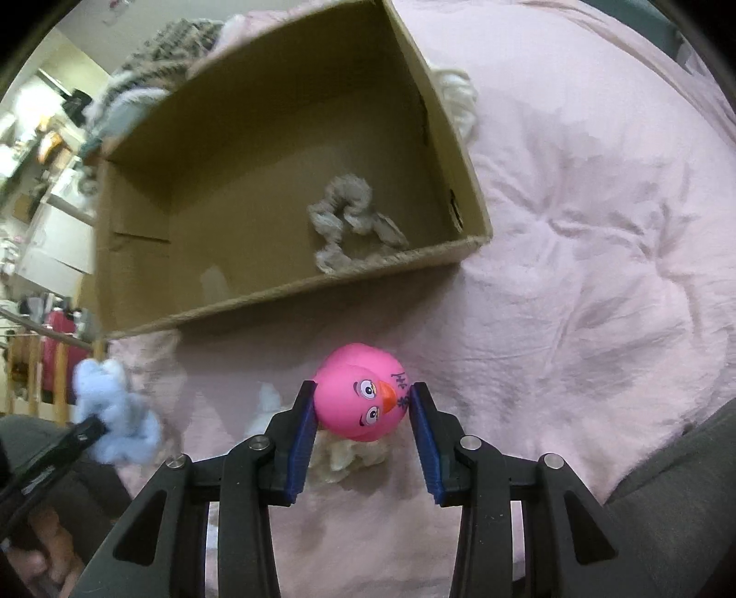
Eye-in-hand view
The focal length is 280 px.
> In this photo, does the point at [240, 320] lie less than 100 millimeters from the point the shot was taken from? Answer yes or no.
no
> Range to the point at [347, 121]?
197 millimeters
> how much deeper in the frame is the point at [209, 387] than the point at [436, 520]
85 millimeters
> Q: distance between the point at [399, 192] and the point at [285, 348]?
142 millimeters
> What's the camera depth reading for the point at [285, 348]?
199 millimeters
